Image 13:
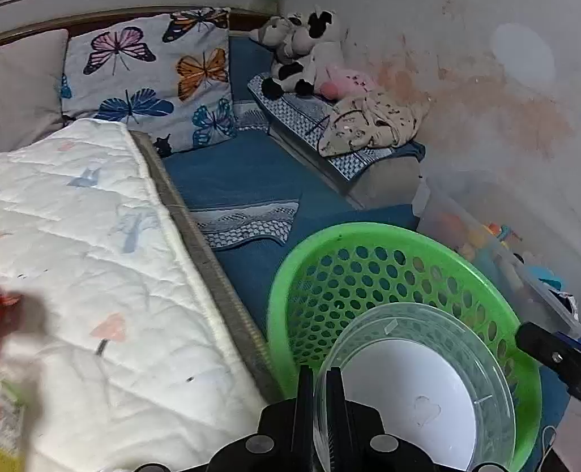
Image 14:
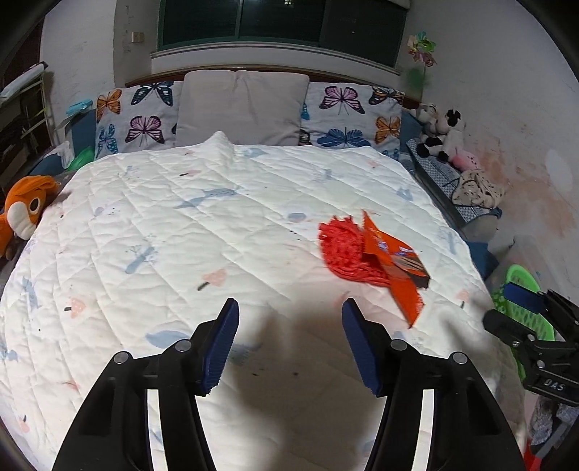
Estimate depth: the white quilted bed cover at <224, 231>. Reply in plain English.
The distance from the camera to the white quilted bed cover at <224, 231> is 251 millimeters.
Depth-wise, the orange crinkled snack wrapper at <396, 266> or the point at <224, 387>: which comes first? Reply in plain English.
Of the orange crinkled snack wrapper at <396, 266> and the point at <224, 387>, nearest the camera position is the point at <224, 387>.
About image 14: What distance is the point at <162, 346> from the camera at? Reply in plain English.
The estimated depth of the point at <162, 346> from the camera is 157 millimeters.
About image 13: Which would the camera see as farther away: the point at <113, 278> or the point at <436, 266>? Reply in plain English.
Measured from the camera, the farther of the point at <113, 278> and the point at <436, 266> is the point at <436, 266>.
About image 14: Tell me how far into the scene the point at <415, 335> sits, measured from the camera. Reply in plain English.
The range from the camera to the point at <415, 335> is 187 millimeters.
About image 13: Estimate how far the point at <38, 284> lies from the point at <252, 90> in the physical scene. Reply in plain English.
The point at <252, 90> and the point at <38, 284> sit about 1155 millimeters from each other.
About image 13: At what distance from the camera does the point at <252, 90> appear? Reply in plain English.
The range from the camera to the point at <252, 90> is 1224 millimeters.
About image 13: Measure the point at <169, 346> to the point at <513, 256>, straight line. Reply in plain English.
From the point at <169, 346> to the point at <513, 256> it is 527 millimeters.
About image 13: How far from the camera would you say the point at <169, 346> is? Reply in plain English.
The point at <169, 346> sits 211 millimeters from the camera.
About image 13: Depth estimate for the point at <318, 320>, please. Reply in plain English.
As far as I can tell, the point at <318, 320> is 394 millimeters from the camera.
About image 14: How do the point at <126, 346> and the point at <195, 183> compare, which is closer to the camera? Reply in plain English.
Out of the point at <126, 346> and the point at <195, 183>, closest to the camera is the point at <126, 346>.
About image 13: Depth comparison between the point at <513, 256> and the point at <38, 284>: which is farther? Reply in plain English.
Between the point at <513, 256> and the point at <38, 284>, the more distant from the lens is the point at <513, 256>.
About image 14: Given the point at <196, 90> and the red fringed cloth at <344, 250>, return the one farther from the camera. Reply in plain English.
Out of the point at <196, 90> and the red fringed cloth at <344, 250>, the one further from the camera is the point at <196, 90>.
